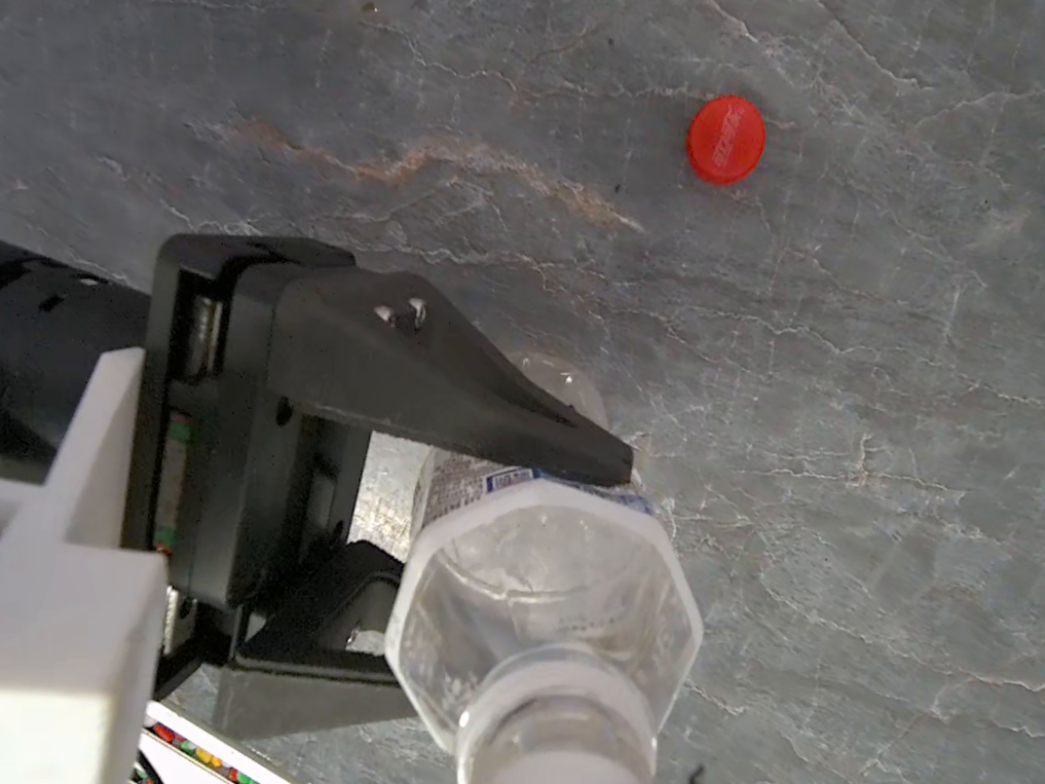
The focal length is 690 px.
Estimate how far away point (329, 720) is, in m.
0.17
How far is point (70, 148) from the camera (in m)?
0.29
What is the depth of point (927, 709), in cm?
31.9
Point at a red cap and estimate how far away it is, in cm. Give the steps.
Position in the image: (729, 131)
Edges: (687, 140), (764, 140)
Apparent size = 764 - 687 = 77 px
Physical size: about 2.9 cm
Depth = focal length * physical size / apparent size = 690 * 2.9 / 77 = 26.0 cm
